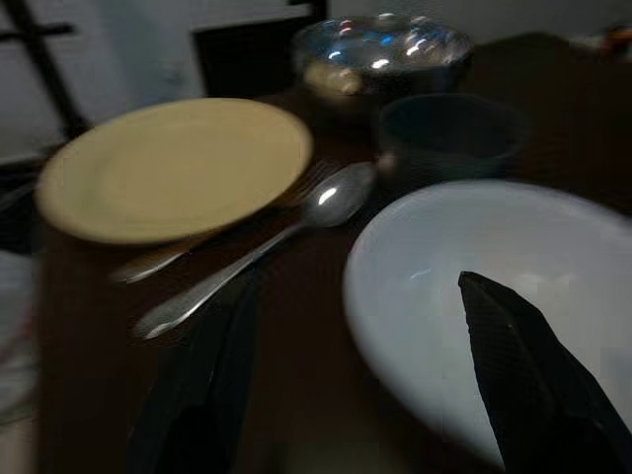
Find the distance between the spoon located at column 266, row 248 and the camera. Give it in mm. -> Approx. 286 millimetres
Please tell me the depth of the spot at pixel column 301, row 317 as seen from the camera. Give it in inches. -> Approx. 9.8 inches
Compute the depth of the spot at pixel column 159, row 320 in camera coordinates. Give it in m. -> Approx. 0.251 metres
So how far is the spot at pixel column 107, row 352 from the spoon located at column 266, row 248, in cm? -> Approx. 11.7 centimetres
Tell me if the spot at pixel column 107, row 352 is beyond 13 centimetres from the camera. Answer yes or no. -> Yes
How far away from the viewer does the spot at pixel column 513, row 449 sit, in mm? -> Approx. 77 millimetres
